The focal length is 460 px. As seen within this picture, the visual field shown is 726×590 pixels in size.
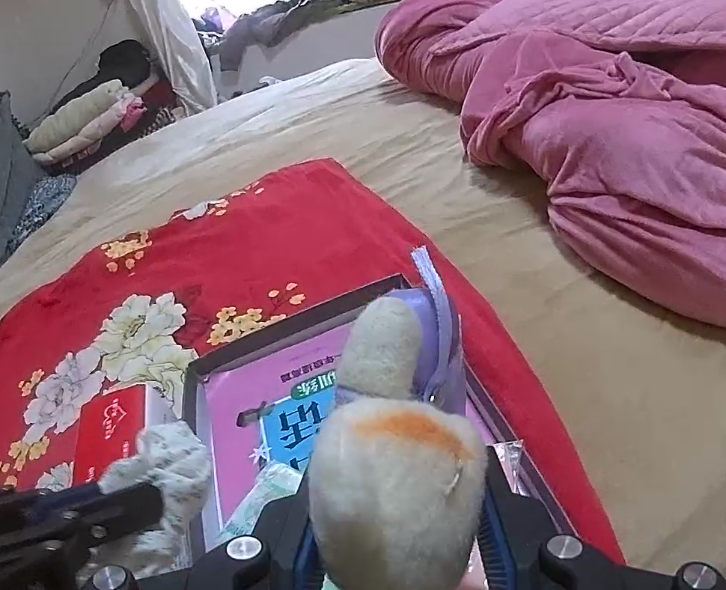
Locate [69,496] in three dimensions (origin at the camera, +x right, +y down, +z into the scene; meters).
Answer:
(-0.128, 0.081, 0.153)

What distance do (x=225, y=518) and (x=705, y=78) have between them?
2.424ft

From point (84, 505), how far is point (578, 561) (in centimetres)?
17.2

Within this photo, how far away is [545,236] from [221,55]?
9.026ft

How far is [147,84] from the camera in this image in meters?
2.126

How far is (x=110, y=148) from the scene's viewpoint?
5.702 ft

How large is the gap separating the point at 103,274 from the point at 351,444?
2.439ft

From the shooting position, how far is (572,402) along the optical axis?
308mm

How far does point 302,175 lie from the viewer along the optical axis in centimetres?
75.3

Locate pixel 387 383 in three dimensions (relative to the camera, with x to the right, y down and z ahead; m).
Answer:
(0.005, 0.019, 0.099)

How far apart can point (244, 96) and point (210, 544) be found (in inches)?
66.74

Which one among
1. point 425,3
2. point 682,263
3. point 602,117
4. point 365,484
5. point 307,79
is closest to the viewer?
point 365,484

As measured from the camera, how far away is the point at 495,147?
570mm

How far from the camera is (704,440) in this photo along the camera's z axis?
249 millimetres

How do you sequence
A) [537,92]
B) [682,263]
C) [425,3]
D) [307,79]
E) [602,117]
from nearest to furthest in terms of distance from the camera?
1. [682,263]
2. [602,117]
3. [537,92]
4. [425,3]
5. [307,79]

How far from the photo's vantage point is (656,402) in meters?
0.286

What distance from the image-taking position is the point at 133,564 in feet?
0.491

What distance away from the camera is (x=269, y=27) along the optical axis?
8.213 ft

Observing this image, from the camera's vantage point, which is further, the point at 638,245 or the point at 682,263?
the point at 638,245

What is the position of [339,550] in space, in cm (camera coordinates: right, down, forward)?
(-0.5, 4.5, 7.2)

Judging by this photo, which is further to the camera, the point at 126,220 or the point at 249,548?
the point at 126,220

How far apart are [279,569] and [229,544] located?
0.036 feet

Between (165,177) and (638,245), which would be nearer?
(638,245)
